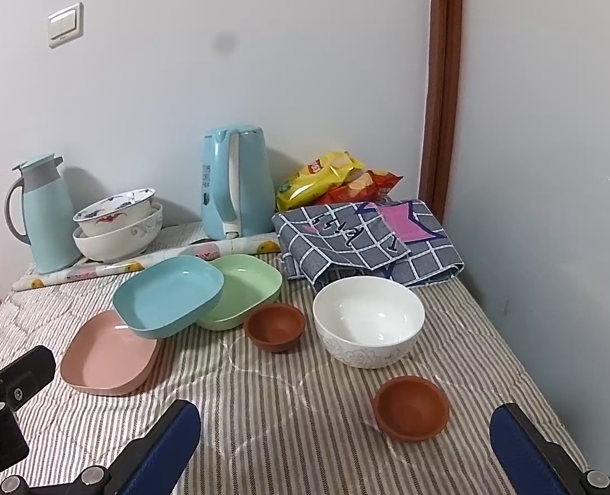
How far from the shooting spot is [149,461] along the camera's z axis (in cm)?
7.1

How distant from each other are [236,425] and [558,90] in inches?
23.80

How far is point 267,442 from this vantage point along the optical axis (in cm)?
28.2

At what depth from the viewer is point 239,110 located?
2.203 ft

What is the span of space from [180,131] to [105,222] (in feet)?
0.823

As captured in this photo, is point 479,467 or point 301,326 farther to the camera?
point 301,326

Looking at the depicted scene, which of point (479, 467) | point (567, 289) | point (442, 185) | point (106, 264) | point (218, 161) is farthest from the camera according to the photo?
point (442, 185)

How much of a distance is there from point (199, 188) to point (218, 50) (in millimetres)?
308

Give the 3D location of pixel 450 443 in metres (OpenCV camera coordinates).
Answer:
(0.137, 0.184, 0.263)

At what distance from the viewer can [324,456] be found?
0.268m

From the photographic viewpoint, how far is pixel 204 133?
0.681 metres

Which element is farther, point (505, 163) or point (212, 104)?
point (212, 104)

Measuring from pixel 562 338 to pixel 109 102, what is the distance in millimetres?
961

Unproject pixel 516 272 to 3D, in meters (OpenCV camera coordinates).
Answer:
(0.369, 0.033, 0.516)

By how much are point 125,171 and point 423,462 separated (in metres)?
0.766

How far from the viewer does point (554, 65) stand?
1.166ft

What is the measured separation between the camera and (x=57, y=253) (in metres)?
0.589

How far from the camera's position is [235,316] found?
0.408 m

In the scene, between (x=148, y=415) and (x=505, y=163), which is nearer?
(x=148, y=415)

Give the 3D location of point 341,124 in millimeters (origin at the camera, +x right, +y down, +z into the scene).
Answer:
(72, -273, 714)

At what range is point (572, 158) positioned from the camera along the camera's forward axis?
36.2 centimetres

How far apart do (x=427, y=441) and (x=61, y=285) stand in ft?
2.236

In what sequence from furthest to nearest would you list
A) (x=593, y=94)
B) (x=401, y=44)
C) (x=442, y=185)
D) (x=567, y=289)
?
(x=442, y=185)
(x=401, y=44)
(x=567, y=289)
(x=593, y=94)
